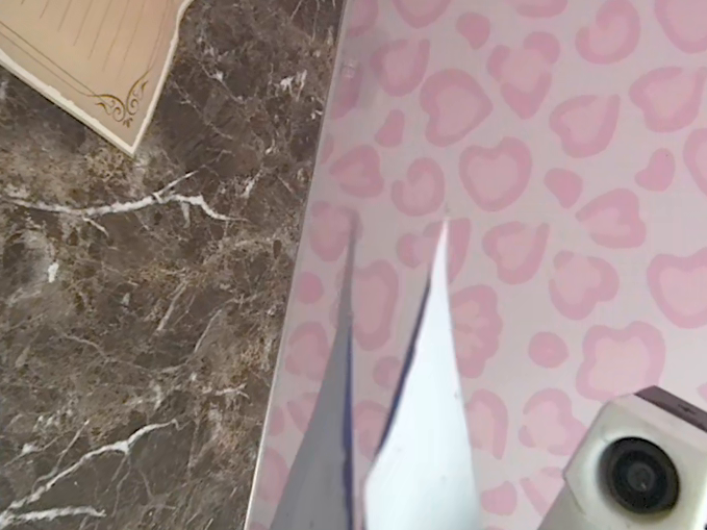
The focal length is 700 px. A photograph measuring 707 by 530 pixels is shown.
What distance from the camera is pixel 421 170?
28.55 inches

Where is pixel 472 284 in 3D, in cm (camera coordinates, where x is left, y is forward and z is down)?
(-11.9, 70.3, 2.0)

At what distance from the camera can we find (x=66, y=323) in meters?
0.421

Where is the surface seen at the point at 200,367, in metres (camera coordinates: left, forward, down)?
(0.123, 0.558, 0.077)

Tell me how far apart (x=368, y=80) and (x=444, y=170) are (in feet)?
0.410

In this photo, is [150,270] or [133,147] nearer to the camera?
[133,147]

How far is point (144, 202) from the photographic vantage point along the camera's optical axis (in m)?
0.464

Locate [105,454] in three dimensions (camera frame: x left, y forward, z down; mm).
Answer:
(171, 478, 123)

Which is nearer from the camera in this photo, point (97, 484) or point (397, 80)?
point (97, 484)

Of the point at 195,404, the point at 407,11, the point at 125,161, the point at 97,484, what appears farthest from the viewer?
the point at 407,11

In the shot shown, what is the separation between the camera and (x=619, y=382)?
64.7 cm

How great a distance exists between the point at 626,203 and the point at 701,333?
128 mm

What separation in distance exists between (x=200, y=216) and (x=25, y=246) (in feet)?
0.498

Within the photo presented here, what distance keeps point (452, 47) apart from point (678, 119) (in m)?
0.226

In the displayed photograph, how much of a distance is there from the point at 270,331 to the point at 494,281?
0.226m

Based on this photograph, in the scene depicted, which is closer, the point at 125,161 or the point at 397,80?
the point at 125,161

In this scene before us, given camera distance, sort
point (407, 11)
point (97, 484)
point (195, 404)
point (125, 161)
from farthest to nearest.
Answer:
point (407, 11) > point (195, 404) > point (97, 484) > point (125, 161)

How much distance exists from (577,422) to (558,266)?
14.1 centimetres

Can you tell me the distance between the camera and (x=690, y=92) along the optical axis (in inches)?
24.54

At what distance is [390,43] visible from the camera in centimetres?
73.8

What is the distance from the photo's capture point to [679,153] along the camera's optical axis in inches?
24.69

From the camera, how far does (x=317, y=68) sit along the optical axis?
2.083 feet

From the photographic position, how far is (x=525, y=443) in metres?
0.681
